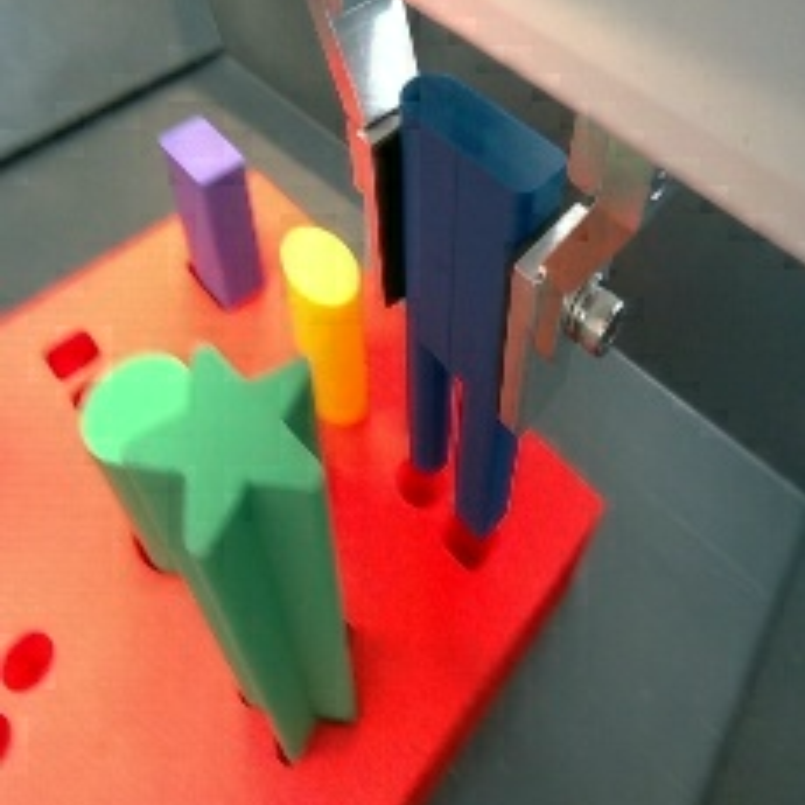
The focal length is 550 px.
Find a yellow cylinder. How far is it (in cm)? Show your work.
Location: (327, 323)
Edge pixels: (295, 328), (361, 325)
Apparent span = √((361 − 295)² + (328 − 325)²) = 66 px
Actual span ≈ 2.4 cm
Depth = focal length × actual span / apparent span = 550 × 2.4 / 66 = 20.0 cm
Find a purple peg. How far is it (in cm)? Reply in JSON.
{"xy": [211, 201], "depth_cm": 21.6}
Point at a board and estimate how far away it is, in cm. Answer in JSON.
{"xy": [421, 656], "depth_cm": 18.3}
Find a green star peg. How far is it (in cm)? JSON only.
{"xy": [218, 516], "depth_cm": 8.8}
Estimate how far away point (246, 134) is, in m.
0.402
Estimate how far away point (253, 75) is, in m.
0.439
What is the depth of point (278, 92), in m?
0.428
